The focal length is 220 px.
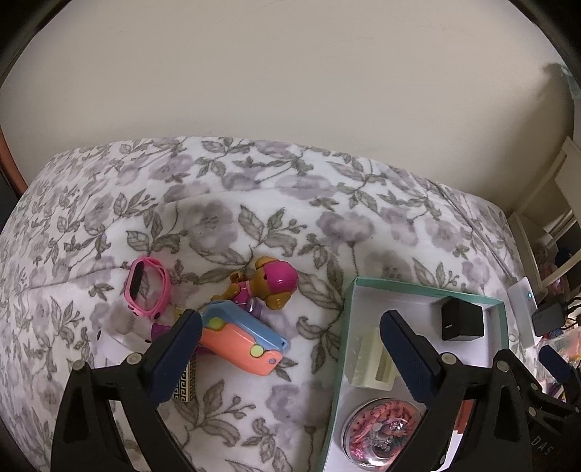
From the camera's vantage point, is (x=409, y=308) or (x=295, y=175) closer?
(x=409, y=308)

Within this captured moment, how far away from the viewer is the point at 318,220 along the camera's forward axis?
0.847ft

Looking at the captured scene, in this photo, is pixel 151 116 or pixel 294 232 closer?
pixel 294 232

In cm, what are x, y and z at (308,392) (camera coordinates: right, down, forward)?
(1.6, 12.4, 16.5)

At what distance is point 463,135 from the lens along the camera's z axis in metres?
0.27

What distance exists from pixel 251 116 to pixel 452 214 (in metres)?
0.37

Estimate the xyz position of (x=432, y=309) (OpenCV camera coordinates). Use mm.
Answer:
(160, 67, 207)

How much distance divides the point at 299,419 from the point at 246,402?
4.8 centimetres

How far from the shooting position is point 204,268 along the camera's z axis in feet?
0.72

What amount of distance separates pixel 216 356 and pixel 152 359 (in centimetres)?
12.2

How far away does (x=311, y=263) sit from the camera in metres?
0.23

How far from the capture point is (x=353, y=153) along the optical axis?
349 millimetres

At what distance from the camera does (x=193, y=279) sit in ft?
0.69

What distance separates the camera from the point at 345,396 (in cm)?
16.1

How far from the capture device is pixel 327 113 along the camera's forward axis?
305 mm

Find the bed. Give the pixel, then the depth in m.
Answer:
[254,203], 0.261 m

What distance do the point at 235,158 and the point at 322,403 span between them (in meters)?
0.33

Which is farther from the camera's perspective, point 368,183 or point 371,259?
point 368,183
